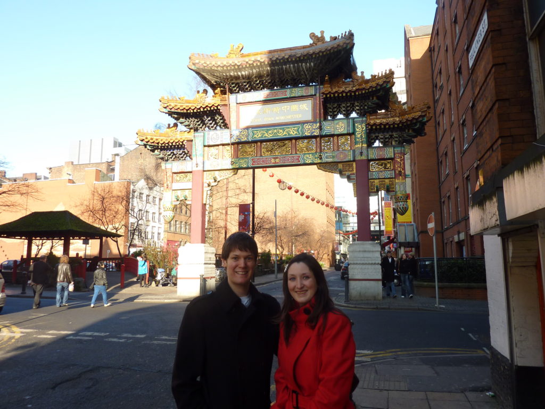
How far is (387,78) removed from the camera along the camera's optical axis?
15.9m

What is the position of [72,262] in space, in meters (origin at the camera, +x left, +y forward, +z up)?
(11.78, 24.03, -3.40)

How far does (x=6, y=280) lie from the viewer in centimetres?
2461

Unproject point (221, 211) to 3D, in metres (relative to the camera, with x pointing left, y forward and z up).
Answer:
(5.17, 41.03, -0.67)

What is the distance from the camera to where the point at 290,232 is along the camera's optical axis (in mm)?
60812

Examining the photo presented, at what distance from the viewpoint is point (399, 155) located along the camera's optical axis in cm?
1642

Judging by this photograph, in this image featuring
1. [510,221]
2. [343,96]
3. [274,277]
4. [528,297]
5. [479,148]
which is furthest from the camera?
[274,277]

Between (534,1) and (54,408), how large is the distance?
22.0 feet

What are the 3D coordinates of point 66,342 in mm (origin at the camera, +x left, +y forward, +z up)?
(4099, 8102, -2734)

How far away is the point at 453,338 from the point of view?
855 centimetres

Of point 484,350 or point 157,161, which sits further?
point 157,161

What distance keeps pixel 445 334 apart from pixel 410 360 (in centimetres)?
275

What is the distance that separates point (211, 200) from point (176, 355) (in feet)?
98.6

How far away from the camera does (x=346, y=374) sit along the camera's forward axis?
226 cm

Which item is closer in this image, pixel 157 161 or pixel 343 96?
pixel 343 96

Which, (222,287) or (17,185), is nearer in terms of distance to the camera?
(222,287)

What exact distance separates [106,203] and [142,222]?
6.80 metres

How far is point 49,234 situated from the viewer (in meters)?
23.5

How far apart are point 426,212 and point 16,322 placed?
2870 centimetres

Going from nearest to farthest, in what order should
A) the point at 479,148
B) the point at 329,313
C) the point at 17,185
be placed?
the point at 329,313, the point at 479,148, the point at 17,185

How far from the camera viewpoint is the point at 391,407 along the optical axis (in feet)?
14.9

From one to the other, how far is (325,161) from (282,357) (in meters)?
14.7

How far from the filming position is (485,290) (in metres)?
15.0
